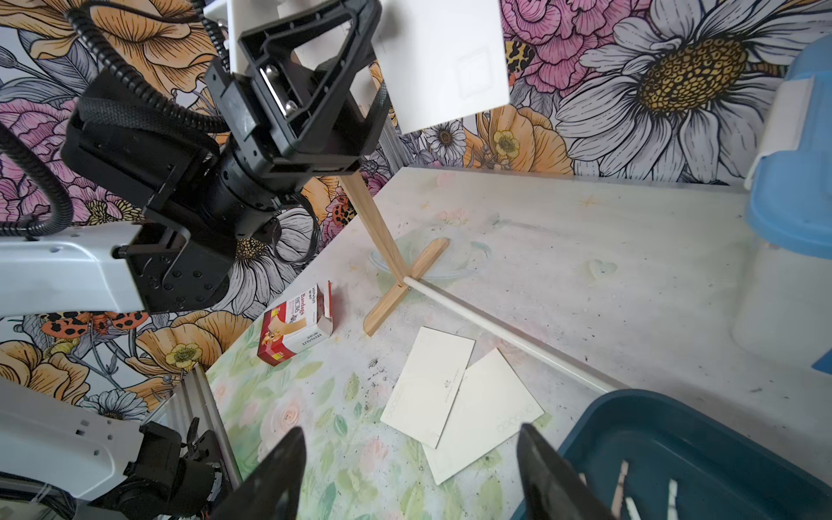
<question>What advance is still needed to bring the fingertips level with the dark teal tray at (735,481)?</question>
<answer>It's 3.1in.</answer>
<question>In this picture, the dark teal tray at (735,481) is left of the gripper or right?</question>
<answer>Right, that's it.</answer>
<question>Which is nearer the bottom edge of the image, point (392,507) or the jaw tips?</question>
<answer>Point (392,507) is nearer the bottom of the image than the jaw tips.</answer>
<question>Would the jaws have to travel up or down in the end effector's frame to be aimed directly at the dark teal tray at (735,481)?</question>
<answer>Move the gripper down.</answer>
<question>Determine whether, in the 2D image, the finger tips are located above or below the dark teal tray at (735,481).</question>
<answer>In the 2D image, the finger tips are above the dark teal tray at (735,481).</answer>
